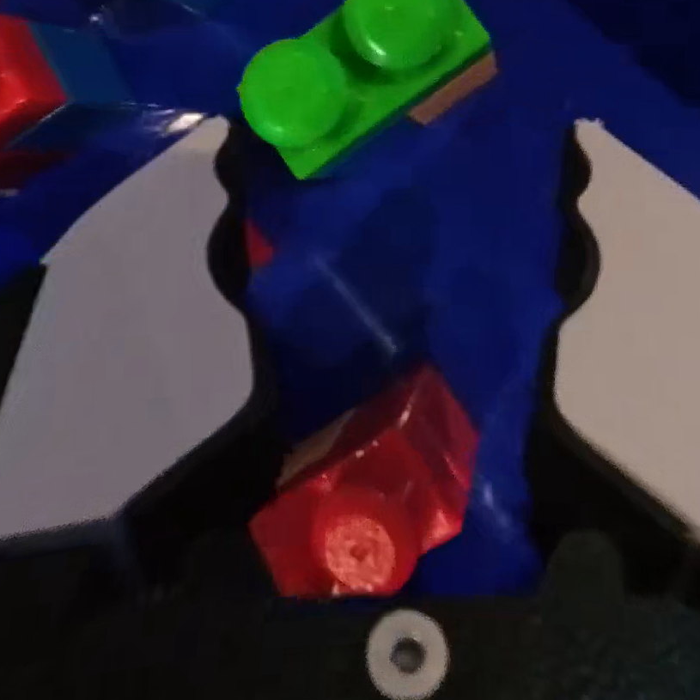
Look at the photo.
What's the depth of the surface at [102, 232] in this frame?
=> The depth is 0.098 m.
What's the depth of the surface at [477, 40] in this frame?
=> The depth is 0.162 m.
What's the depth of the surface at [544, 454] in this frame?
=> The depth is 0.078 m.
What's the depth of the surface at [392, 164] in this frame?
=> The depth is 0.234 m.
What's the depth of the surface at [5, 343] in this frame?
=> The depth is 0.084 m.
What's the depth of the surface at [575, 51] in this frame?
=> The depth is 0.208 m.
From the camera, how far is the surface at [457, 9]?
=> Around 0.160 m.
Distance, the surface at [392, 164] to the surface at [477, 40]?
=> It comes to 0.075 m.
